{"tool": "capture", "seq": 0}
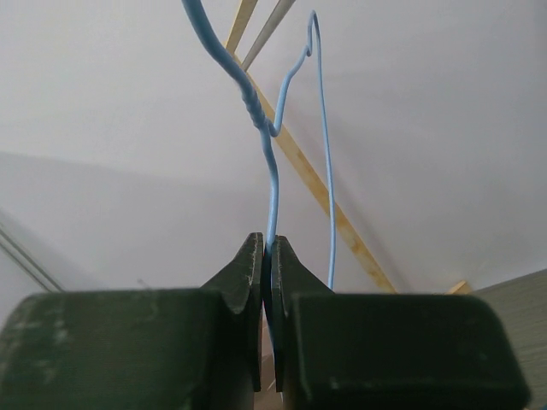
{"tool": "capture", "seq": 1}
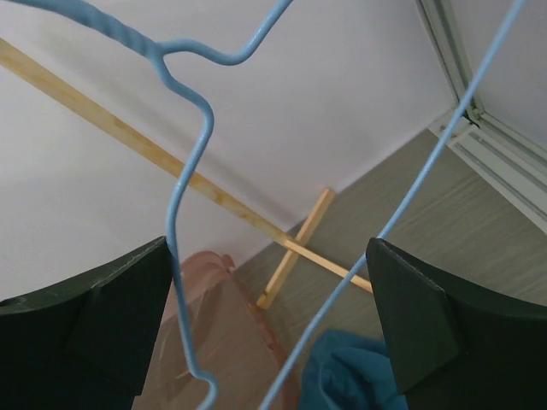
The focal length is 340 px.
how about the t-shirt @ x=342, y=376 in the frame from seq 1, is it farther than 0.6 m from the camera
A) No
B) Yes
A)
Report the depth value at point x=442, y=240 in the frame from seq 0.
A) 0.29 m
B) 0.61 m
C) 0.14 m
B)
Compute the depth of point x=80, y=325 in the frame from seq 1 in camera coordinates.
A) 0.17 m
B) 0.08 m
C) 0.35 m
B)
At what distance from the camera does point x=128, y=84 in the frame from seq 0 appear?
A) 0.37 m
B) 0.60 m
B)
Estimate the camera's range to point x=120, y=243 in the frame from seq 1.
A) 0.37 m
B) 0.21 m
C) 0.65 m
C)
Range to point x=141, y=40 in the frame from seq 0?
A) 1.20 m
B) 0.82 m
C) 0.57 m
C)
